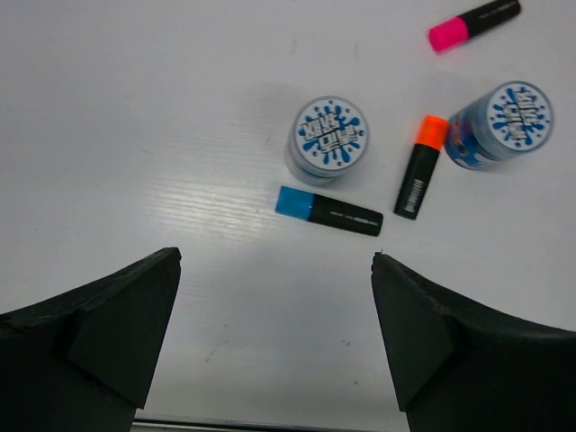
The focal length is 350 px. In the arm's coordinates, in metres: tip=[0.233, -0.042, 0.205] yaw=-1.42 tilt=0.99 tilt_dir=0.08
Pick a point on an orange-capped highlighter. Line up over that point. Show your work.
Orange-capped highlighter: pixel (433, 132)
Spot straight below the gripper: (259, 256)
Error right in the picture ≈ 0.168 m
Error up in the picture ≈ 0.122 m
Picture right, in the arm's axes = (cos(yaw), sin(yaw)) = (cos(-1.42), sin(-1.42)) = (0.150, -0.989)
Picture up, in the arm's axes = (-sin(yaw), cos(yaw)) = (0.989, 0.150)
Move = error right · picture right + error up · picture up = 0.168 · (0.150, -0.989) + 0.122 · (0.989, 0.150) = (0.146, -0.148) m
New position = tip + move = (0.233, -0.042) + (0.146, -0.148) = (0.379, -0.190) m
Length of the move = √(0.146² + (-0.148)²) = 0.208 m
Lined up already (within 0.02 m)? 0.208 ≥ 0.02, so no
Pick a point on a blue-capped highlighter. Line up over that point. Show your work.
Blue-capped highlighter: pixel (312, 207)
Spot straight below the gripper: (259, 256)
Error right in the picture ≈ 0.048 m
Error up in the picture ≈ 0.045 m
Picture right, in the arm's axes = (cos(yaw), sin(yaw)) = (cos(-1.42), sin(-1.42)) = (0.150, -0.989)
Picture up, in the arm's axes = (-sin(yaw), cos(yaw)) = (0.989, 0.150)
Move = error right · picture right + error up · picture up = 0.048 · (0.150, -0.989) + 0.045 · (0.989, 0.150) = (0.052, -0.041) m
New position = tip + move = (0.233, -0.042) + (0.052, -0.041) = (0.285, -0.083) m
Length of the move = √(0.052² + (-0.041)²) = 0.066 m
Lined up already (within 0.02 m)? 0.066 ≥ 0.02, so no
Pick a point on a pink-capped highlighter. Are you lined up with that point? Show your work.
Pink-capped highlighter: pixel (482, 18)
Spot straight below the gripper: (259, 256)
Error right in the picture ≈ 0.223 m
Error up in the picture ≈ 0.244 m
Picture right, in the arm's axes = (cos(yaw), sin(yaw)) = (cos(-1.42), sin(-1.42)) = (0.150, -0.989)
Picture up, in the arm's axes = (-sin(yaw), cos(yaw)) = (0.989, 0.150)
Move = error right · picture right + error up · picture up = 0.223 · (0.150, -0.989) + 0.244 · (0.989, 0.150) = (0.275, -0.184) m
New position = tip + move = (0.233, -0.042) + (0.275, -0.184) = (0.508, -0.226) m
Length of the move = √(0.275² + (-0.184)²) = 0.331 m
Lined up (within 0.02 m)? 0.331 ≥ 0.02, so no
